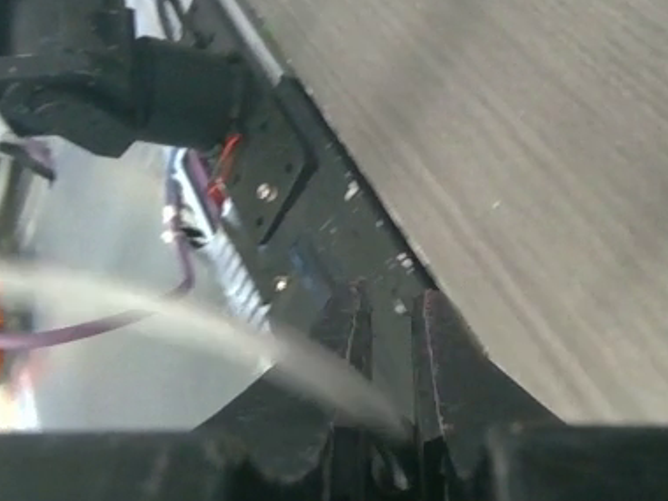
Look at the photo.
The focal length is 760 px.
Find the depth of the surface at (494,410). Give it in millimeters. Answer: about 85 millimeters
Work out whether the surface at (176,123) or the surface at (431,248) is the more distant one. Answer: the surface at (176,123)
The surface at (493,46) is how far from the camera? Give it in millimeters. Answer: about 322 millimeters
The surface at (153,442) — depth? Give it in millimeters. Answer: about 35 millimeters
